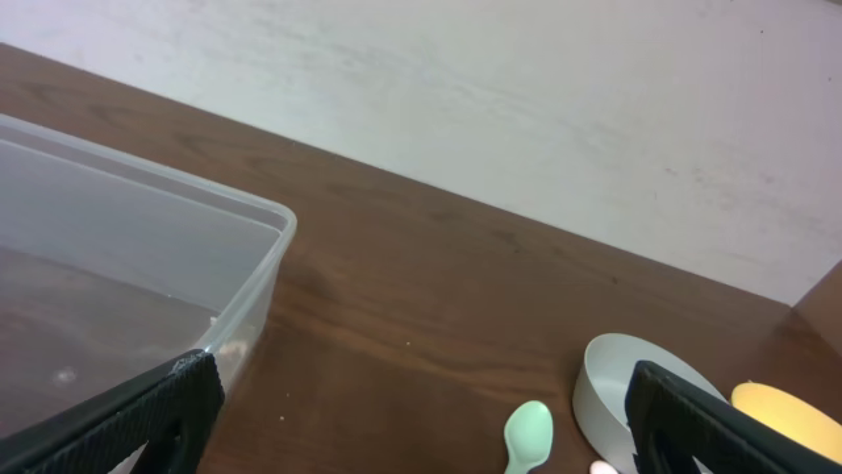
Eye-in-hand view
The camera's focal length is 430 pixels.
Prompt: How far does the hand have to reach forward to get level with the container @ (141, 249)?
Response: About 0.189 m along the axis.

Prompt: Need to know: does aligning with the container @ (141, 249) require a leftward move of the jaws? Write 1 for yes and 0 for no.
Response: 1

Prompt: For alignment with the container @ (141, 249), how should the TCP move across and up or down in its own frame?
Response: It's 0.192 m to the left and 0.059 m down in the gripper's frame.

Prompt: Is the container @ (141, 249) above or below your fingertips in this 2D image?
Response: In the 2D image, the container @ (141, 249) is above the fingertips.

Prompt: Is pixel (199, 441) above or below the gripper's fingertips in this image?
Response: In the image, pixel (199, 441) is below the gripper's fingertips.

